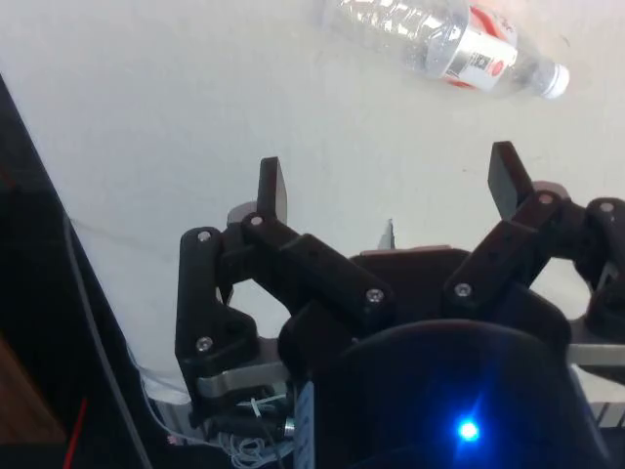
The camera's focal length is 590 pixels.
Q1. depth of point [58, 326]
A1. The depth is 123.9 cm.

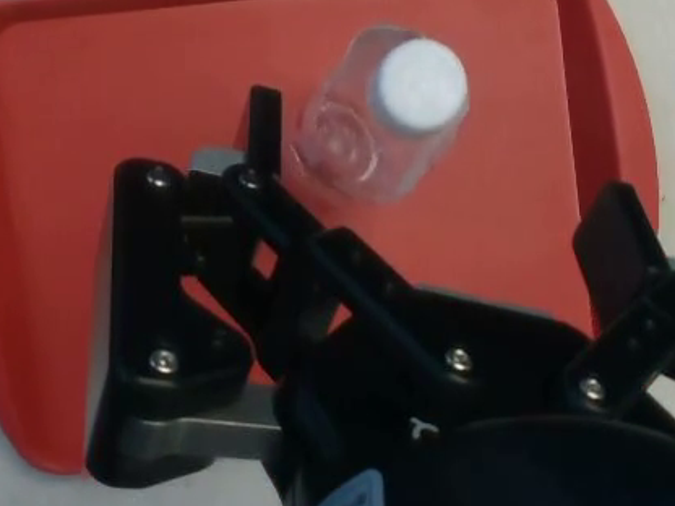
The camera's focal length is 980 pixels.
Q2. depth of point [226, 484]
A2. The depth is 55.9 cm.

